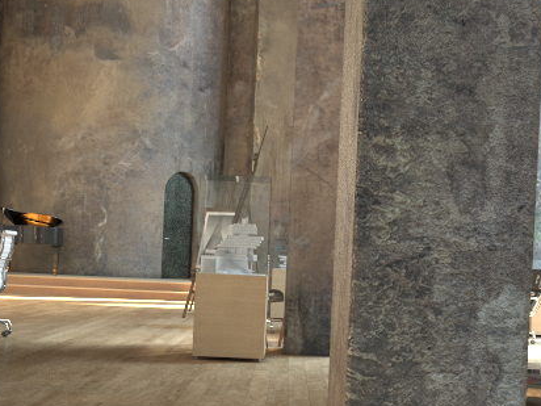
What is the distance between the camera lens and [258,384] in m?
7.90

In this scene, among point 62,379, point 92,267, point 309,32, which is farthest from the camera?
point 92,267

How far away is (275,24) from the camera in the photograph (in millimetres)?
17626

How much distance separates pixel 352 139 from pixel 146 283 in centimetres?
1894

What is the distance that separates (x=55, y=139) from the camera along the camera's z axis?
24252 mm

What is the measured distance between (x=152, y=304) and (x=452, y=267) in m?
17.1

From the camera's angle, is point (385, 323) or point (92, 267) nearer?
point (385, 323)

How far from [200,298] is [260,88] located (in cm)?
840

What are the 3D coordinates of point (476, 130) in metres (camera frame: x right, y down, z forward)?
(0.50, -0.18, 2.83)

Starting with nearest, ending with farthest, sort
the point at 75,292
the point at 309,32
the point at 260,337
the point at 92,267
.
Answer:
the point at 260,337
the point at 309,32
the point at 75,292
the point at 92,267

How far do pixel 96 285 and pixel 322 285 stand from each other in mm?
11917

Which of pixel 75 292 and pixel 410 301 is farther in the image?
pixel 75 292

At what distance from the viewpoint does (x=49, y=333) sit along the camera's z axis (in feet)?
39.0

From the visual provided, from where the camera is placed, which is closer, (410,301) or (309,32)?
(410,301)

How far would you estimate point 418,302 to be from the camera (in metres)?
2.82

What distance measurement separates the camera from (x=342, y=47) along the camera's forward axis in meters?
10.6

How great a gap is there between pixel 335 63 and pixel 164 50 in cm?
1431

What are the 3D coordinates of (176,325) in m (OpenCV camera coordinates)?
(-1.15, 1.50, 14.12)

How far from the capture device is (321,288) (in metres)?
10.5

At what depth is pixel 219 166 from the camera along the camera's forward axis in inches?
1014

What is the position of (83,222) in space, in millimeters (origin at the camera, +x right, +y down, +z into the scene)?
(-3853, 423, 24017)

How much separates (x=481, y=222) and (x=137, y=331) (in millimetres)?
10111

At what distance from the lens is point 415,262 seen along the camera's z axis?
2820 millimetres
